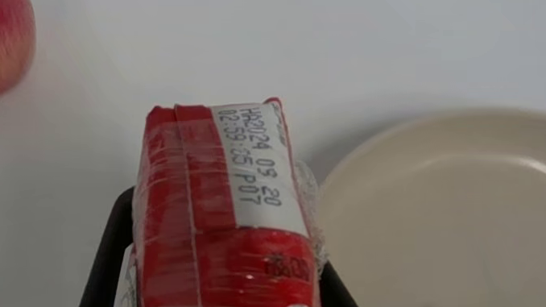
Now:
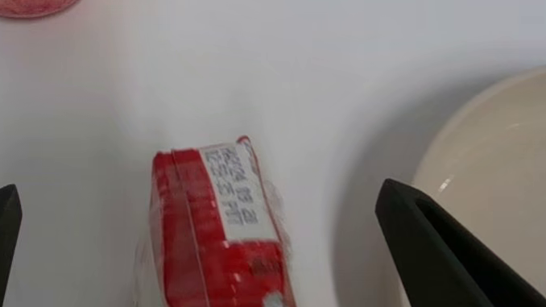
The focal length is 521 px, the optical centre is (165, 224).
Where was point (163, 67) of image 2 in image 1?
[96, 134]
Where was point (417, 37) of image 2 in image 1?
[316, 89]
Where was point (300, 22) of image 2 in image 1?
[215, 83]
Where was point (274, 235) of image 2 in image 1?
moved
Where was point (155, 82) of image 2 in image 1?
[89, 149]
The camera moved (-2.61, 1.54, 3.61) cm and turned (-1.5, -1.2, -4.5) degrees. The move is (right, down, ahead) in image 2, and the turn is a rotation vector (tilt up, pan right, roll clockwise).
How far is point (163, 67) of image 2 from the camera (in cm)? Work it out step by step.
In image 1: (96, 134)
Lens distortion: small
Without the rotation = (96, 134) rotated by (1.5, 1.2, 4.5) degrees = (115, 115)
Parallax in x = 115 − 163 = -48 px
Pixels from centre = 115 − 165 = -50 px
Depth = (focal length × move right − pixels from centre × move ahead) / parallax = (521 × (-2.61) − (-50) × 3.61) / (-48) = (-1359.81 − (-180.5)) / (-48) = -1179.31 / (-48) = 24.6 cm
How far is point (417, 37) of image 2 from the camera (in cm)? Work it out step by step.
In image 1: (316, 89)
Lens distortion: small
Without the rotation = (316, 89) rotated by (1.5, 1.2, 4.5) degrees = (340, 86)
Parallax in x = 340 − 417 = -77 px
Pixels from centre = 340 − 165 = 175 px
Depth = (focal length × move right − pixels from centre × move ahead) / parallax = (521 × (-2.61) − 175 × 3.61) / (-77) = (-1359.81 − 631.75) / (-77) = -1991.56 / (-77) = 25.9 cm
